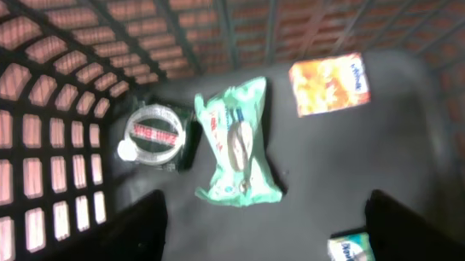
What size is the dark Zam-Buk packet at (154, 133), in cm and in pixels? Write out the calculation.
Physical span ≈ 7.1 cm
Edges: (126, 125), (196, 145)
Span in pixels = sqrt((196 - 126)^2 + (145 - 125)^2) = 73 px
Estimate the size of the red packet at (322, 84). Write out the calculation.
Physical span ≈ 7.5 cm
Edges: (294, 90), (365, 76)
Span in pixels = sqrt((365 - 294)^2 + (90 - 76)^2) = 72 px
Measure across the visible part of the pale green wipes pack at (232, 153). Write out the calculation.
Physical span ≈ 11.3 cm
Edges: (224, 91), (240, 205)
Span in pixels = sqrt((240 - 224)^2 + (205 - 91)^2) = 115 px
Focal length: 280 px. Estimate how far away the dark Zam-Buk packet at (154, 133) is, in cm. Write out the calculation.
Distance from the camera = focal length * physical span / span in pixels = 280 * 7.1 / 73 = 27.2 cm
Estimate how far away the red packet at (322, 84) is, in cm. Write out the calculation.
Distance from the camera = focal length * physical span / span in pixels = 280 * 7.5 / 72 = 29.2 cm
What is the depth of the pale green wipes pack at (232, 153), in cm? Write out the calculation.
Distance from the camera = focal length * physical span / span in pixels = 280 * 11.3 / 115 = 27.5 cm
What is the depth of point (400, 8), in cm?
22.2
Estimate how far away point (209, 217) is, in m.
0.284
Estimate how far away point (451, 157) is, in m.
0.293
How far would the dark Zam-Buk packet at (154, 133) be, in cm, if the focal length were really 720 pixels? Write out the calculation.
Distance from the camera = focal length * physical span / span in pixels = 720 * 7.1 / 73 = 70.0 cm
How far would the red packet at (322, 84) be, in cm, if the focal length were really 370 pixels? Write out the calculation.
Distance from the camera = focal length * physical span / span in pixels = 370 * 7.5 / 72 = 38.5 cm
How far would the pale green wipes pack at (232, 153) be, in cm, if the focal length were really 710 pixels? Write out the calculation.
Distance from the camera = focal length * physical span / span in pixels = 710 * 11.3 / 115 = 69.8 cm
